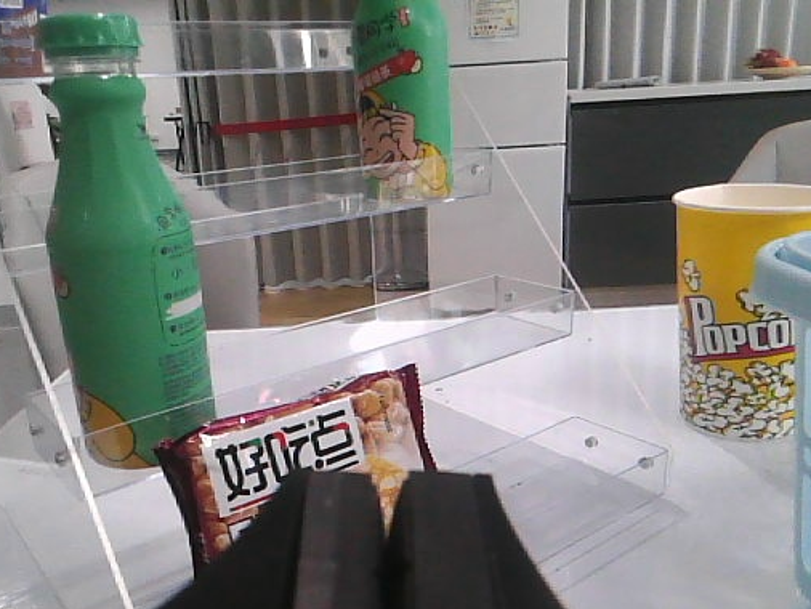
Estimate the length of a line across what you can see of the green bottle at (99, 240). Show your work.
Real span ~ 6.3 cm
Edges: (48, 250), (190, 225)
Span in the image = sqrt((190 - 48)**2 + (250 - 225)**2) = 144 px
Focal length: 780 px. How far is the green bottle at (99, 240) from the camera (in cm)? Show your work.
Distance from the camera = focal length * real span / span in the image = 780 * 6.3 / 144 = 34.1 cm
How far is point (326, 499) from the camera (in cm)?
10.4
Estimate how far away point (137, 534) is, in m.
0.516
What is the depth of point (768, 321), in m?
0.558
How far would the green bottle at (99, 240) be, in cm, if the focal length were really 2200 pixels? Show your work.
Distance from the camera = focal length * real span / span in the image = 2200 * 6.3 / 144 = 96.2 cm
